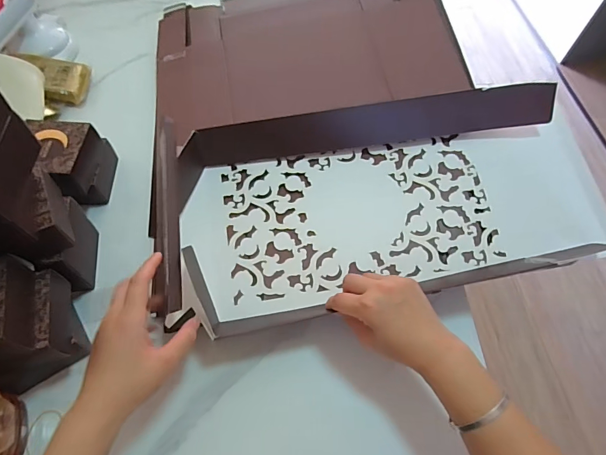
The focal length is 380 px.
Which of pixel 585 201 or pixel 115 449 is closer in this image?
pixel 115 449

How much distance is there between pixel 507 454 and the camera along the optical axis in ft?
1.026

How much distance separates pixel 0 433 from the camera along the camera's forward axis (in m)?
0.368

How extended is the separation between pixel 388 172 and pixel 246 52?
349 millimetres

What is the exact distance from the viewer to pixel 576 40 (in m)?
1.811

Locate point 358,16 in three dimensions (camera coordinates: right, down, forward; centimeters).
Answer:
(9.8, -36.9, 70.0)

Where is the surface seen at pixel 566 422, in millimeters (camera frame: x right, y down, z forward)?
(759, 564, 1072)

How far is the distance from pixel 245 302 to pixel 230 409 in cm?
12.3

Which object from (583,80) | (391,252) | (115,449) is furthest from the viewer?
(583,80)

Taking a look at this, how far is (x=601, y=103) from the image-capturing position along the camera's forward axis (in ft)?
5.697

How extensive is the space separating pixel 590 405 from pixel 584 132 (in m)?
1.045

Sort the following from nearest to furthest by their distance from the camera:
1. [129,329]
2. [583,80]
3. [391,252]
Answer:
[129,329] < [391,252] < [583,80]

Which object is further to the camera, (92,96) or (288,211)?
(92,96)

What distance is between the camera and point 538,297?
4.132 feet

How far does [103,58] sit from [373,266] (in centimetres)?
61.3

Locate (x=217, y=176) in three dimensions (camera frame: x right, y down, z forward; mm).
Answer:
(-122, -71, 554)

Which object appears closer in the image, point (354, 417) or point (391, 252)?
point (354, 417)

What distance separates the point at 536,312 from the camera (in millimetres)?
1228

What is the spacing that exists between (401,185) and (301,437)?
1.136 feet

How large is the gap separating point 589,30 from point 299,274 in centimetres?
207.0

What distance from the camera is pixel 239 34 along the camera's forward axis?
0.711m

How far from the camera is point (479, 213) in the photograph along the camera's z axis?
516 mm

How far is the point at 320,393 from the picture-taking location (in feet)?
1.438
